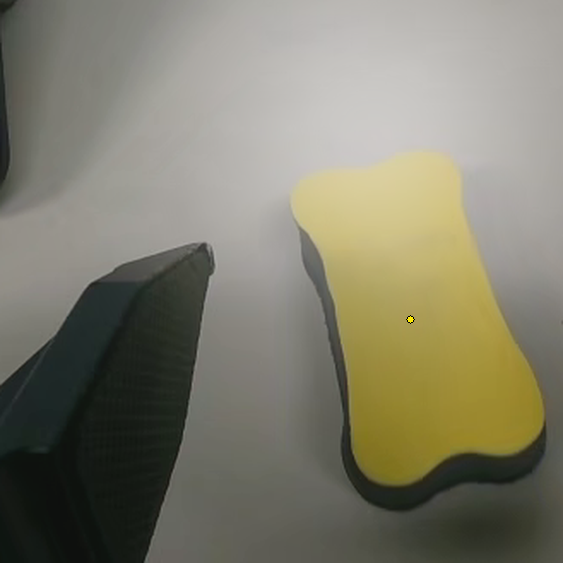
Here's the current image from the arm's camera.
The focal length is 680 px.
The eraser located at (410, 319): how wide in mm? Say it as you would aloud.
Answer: thirty-three millimetres
